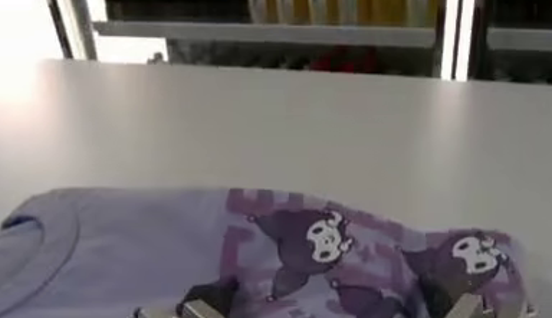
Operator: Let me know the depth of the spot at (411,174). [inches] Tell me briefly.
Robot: It's roughly 13.0 inches from the lens.
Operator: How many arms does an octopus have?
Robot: An octopus has eight arms.
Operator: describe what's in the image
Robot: A light purple shirt with dark purple lettering and cartoon characters lies on a pale table, with gripper fingers at the bottom edge and shelving in the background.
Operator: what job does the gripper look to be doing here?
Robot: It looks to be handling or folding a garment on a table.
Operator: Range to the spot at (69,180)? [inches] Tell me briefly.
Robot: The camera is 14.9 inches from the spot at (69,180).
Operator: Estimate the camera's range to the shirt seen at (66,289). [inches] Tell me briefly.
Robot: Looks like 9.8 inches.
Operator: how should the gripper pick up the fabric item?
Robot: Pinch an edge gently, lift slowly
